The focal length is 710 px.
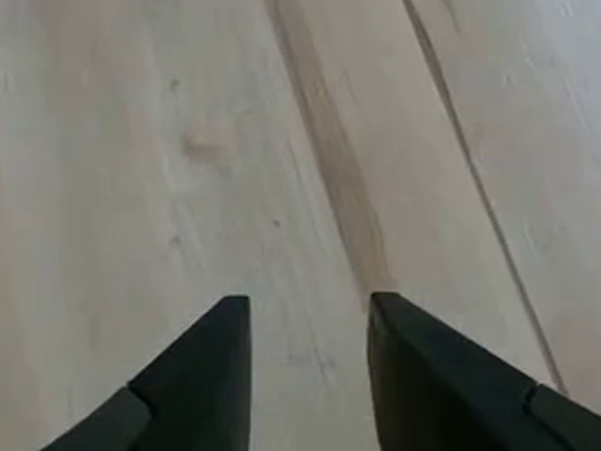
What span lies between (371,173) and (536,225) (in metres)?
0.05

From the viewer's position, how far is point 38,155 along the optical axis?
0.640 ft

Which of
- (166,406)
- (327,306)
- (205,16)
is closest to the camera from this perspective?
(166,406)

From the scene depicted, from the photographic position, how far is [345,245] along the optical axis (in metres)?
0.20

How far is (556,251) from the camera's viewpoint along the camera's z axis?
0.679ft

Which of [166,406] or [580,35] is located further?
[580,35]

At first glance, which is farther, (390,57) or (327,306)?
(390,57)

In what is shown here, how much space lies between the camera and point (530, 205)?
211 mm

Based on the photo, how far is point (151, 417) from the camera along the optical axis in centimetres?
6.8

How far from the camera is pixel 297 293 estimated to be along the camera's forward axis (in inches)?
7.57

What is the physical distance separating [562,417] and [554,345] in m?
0.14

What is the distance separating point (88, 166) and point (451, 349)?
138 mm

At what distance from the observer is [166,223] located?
19.4cm

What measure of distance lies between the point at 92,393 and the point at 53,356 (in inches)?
0.55

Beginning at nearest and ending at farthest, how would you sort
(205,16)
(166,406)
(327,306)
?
(166,406) < (327,306) < (205,16)

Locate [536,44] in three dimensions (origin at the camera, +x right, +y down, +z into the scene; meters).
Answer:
(0.075, -0.058, 0.230)

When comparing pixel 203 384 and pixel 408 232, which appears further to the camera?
pixel 408 232

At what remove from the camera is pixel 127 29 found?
0.695 ft

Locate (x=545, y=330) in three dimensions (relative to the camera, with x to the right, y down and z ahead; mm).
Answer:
(67, 28, 198)

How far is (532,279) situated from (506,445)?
146mm

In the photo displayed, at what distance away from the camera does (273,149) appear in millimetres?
205

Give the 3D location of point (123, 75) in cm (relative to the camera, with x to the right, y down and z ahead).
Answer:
(-5.3, -4.4, 20.7)

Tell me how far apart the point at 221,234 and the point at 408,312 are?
4.04 inches
